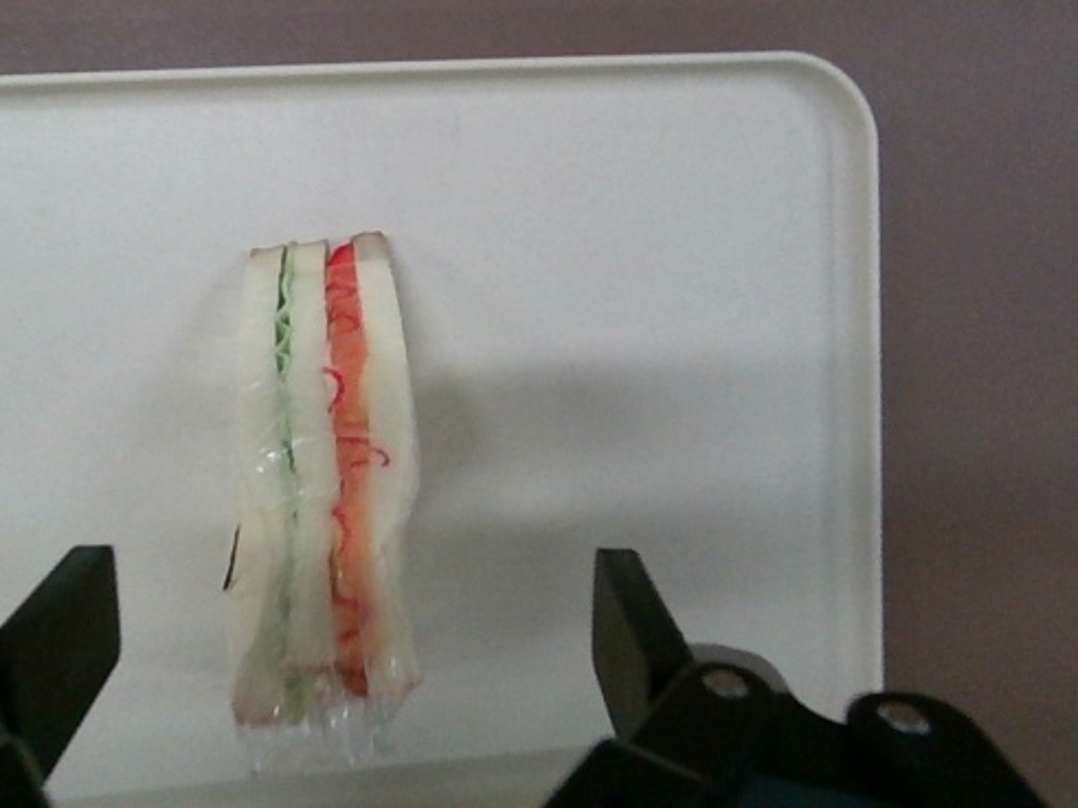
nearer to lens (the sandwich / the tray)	sandwich
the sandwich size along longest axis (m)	0.14
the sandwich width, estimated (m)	0.05
